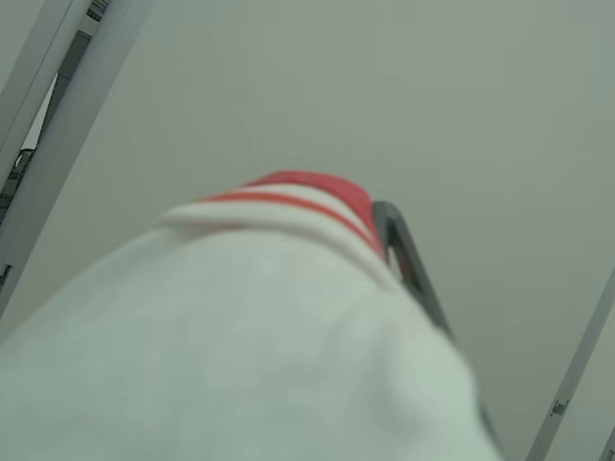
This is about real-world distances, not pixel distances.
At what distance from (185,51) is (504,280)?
25.89 inches

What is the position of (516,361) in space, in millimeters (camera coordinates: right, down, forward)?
(401, 254, 924)

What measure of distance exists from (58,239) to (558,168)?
2.532 feet

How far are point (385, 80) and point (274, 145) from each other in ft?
0.562

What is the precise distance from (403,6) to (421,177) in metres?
0.238

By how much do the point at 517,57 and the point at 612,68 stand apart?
258mm

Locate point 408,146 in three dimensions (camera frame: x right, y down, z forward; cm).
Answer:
(14.0, -11.8, 67.3)

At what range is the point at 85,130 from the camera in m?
0.501

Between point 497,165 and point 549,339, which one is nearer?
point 497,165

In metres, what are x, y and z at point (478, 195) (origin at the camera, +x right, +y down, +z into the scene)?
(0.275, -0.056, 0.767)

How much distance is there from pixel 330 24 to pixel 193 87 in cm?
17.6

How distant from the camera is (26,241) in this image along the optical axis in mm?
514

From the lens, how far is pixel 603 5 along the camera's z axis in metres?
0.748

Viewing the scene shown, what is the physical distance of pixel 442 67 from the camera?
2.143ft

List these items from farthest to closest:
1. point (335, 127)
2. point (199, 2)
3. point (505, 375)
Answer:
point (505, 375)
point (335, 127)
point (199, 2)

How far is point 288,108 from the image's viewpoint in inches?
22.84

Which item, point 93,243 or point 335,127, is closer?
point 93,243

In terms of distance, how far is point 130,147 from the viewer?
1.715 ft

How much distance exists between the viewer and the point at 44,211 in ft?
1.677

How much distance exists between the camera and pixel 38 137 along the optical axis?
1.609ft

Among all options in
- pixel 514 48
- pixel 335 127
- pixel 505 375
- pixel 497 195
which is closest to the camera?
pixel 335 127

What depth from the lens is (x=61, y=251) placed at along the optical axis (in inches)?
20.88
